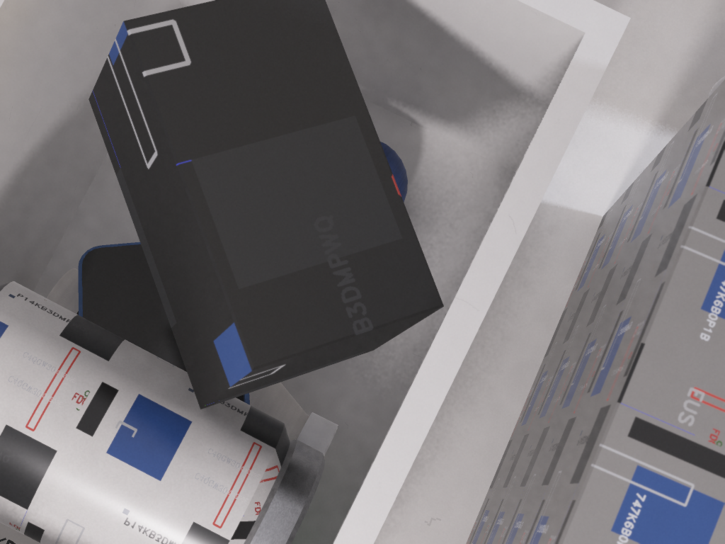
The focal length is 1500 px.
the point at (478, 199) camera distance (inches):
28.0
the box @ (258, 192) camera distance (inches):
19.2
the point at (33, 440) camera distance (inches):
20.3
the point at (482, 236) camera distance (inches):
27.9
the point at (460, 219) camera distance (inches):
27.9
